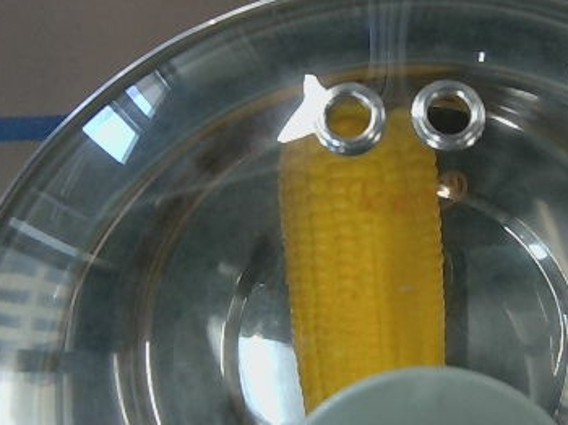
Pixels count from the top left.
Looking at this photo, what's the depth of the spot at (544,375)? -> 27.9 centimetres.
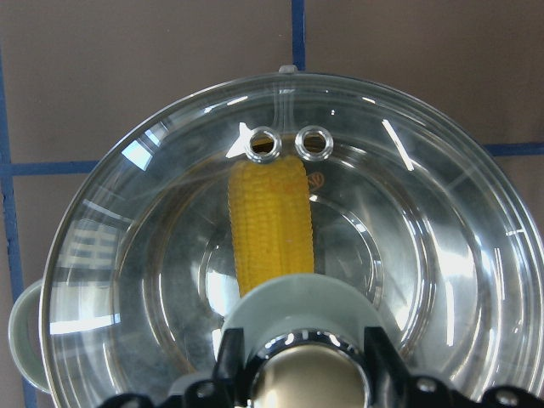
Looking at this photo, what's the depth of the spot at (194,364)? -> 27.0 centimetres.
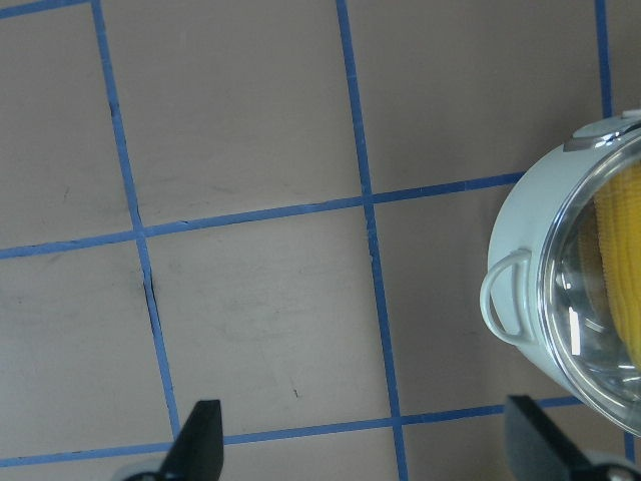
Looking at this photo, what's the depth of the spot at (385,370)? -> 48.8 centimetres.
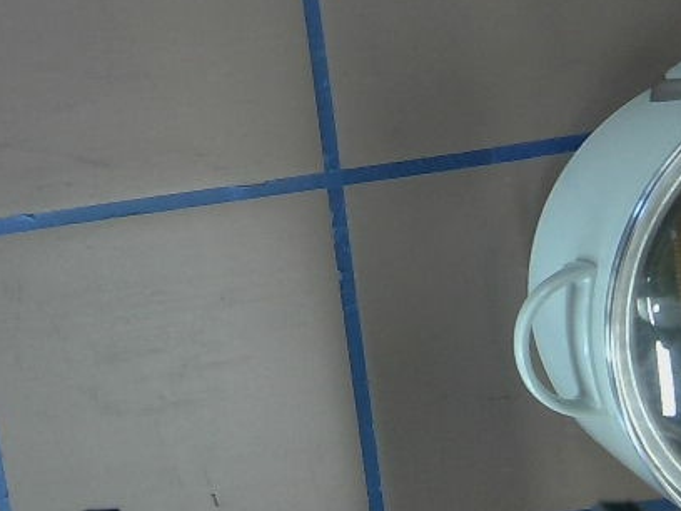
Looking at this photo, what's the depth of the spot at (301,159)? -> 47.1 centimetres.
